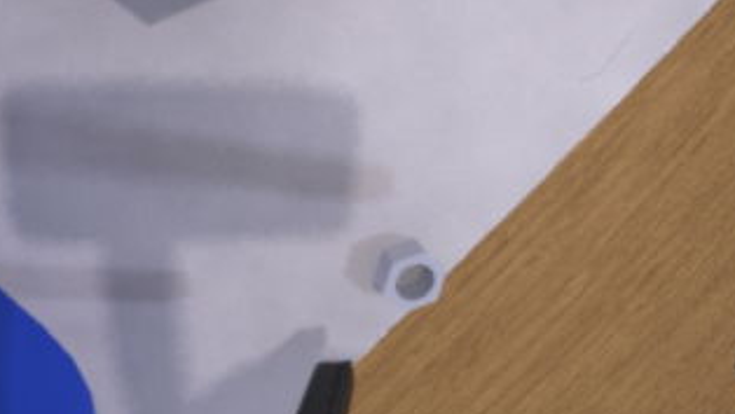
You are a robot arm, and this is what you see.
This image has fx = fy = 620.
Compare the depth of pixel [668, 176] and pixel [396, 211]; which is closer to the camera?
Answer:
Pixel [396, 211]
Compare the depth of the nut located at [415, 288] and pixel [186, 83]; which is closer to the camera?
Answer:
Pixel [186, 83]
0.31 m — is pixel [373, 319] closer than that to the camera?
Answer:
Yes
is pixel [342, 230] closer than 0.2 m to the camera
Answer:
Yes
